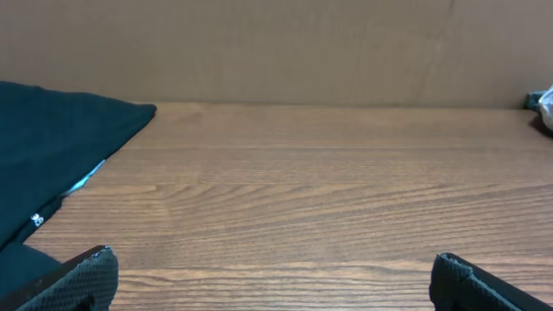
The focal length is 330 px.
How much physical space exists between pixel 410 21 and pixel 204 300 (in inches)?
21.15

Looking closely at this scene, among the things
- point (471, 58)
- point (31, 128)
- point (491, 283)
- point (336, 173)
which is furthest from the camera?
point (471, 58)

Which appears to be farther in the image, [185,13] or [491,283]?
[185,13]

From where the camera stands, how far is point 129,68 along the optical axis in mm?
572

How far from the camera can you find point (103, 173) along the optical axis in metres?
0.41

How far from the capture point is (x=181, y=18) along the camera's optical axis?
0.53 meters

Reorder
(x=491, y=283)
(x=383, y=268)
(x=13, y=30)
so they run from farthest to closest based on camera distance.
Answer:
(x=13, y=30)
(x=383, y=268)
(x=491, y=283)

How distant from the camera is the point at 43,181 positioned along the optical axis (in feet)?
1.21

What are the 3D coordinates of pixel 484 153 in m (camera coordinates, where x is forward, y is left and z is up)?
(0.511, -0.326, 0.003)

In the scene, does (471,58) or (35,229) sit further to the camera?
(471,58)

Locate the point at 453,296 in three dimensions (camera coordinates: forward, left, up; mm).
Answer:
(85, -46, -36)

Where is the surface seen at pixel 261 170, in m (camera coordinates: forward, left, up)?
(0.437, 0.019, -0.020)

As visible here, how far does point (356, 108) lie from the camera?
632mm

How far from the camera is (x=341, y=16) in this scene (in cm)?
54.4

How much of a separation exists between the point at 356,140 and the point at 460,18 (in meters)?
0.29

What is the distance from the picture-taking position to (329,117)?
594mm

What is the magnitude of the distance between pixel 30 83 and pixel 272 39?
1.431ft

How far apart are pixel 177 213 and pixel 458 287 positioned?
31.7cm

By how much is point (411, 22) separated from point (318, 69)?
17.6 cm

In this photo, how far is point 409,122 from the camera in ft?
1.94

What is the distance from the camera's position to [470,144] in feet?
1.74

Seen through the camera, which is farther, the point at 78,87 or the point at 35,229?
the point at 78,87

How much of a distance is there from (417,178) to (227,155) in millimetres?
261
